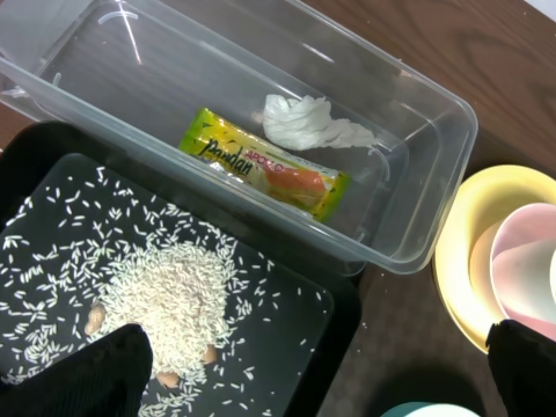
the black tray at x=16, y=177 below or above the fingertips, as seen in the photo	above
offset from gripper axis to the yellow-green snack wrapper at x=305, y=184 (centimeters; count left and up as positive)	[1, -5]
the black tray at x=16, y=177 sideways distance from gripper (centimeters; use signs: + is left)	22
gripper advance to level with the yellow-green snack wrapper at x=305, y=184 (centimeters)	22
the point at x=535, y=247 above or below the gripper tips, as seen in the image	above
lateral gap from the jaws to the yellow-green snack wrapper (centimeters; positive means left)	1
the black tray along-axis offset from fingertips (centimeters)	18
